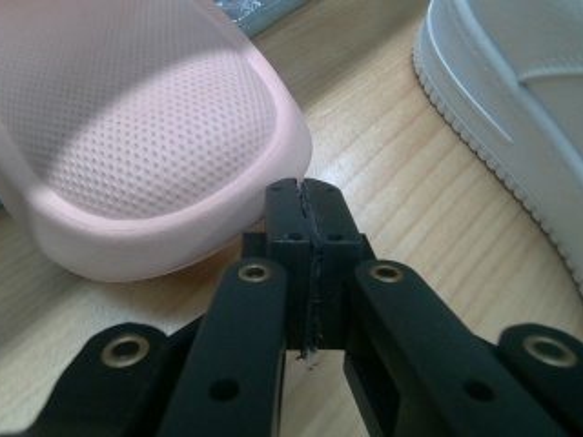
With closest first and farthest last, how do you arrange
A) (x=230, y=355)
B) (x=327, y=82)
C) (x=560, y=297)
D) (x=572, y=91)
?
(x=230, y=355), (x=572, y=91), (x=560, y=297), (x=327, y=82)

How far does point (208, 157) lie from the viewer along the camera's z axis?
0.324ft

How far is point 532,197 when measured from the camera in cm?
14.7

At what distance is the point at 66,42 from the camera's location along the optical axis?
0.316ft

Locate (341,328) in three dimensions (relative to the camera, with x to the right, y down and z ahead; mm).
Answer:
(10, 23, 82)

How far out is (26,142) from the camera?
0.276 ft

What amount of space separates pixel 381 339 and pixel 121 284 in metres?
0.093

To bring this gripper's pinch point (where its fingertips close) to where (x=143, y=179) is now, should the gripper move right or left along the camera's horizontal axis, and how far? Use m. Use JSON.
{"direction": "left", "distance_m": 0.038}

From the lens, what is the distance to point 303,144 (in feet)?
0.341

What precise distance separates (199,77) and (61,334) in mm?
87

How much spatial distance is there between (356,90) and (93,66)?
0.368 feet

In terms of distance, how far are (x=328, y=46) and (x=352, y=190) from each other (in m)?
0.076

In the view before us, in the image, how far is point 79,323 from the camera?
4.65 inches

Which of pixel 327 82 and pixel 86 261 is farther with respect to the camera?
pixel 327 82

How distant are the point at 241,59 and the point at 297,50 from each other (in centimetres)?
8.7

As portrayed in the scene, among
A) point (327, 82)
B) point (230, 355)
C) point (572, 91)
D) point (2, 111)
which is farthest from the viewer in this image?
point (327, 82)

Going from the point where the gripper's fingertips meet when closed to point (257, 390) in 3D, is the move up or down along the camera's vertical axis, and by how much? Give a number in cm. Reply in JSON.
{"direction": "down", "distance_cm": 2.0}

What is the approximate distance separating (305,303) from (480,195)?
0.107 metres

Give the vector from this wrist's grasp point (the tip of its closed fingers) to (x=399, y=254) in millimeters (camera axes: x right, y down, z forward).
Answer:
(33, 11, 30)

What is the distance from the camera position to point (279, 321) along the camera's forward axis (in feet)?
0.204

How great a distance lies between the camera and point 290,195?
0.298ft

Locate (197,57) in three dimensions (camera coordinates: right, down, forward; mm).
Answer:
(-24, -41, 98)

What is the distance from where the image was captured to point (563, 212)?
0.135m

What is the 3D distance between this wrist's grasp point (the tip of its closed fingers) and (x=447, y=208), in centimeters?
6.8

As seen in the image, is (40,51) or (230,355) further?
(40,51)

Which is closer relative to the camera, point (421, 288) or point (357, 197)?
point (421, 288)

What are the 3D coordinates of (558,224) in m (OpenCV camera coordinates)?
(0.092, 0.002, 0.140)
